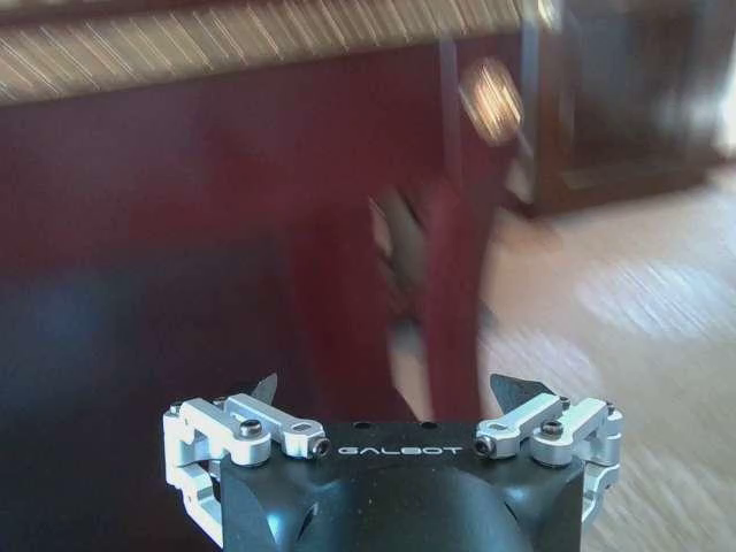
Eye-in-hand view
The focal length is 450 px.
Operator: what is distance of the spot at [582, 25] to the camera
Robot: 1.486 m
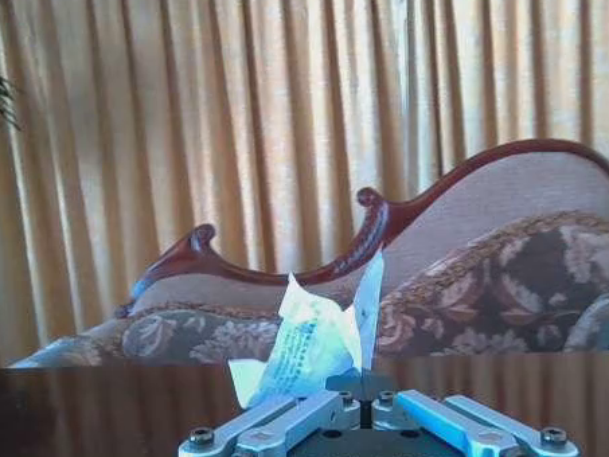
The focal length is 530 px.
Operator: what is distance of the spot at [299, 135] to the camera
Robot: 2.244 m
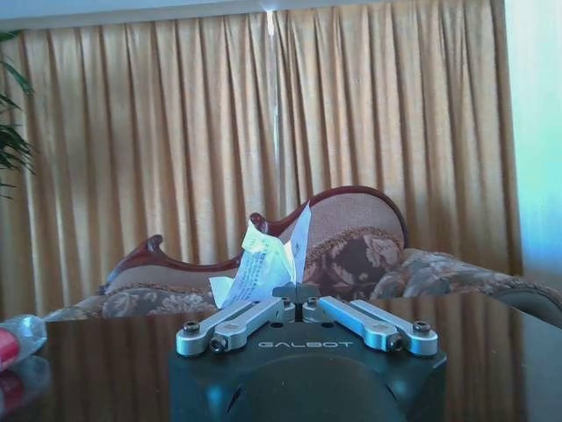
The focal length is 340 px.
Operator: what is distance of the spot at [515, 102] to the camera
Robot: 1.957 m
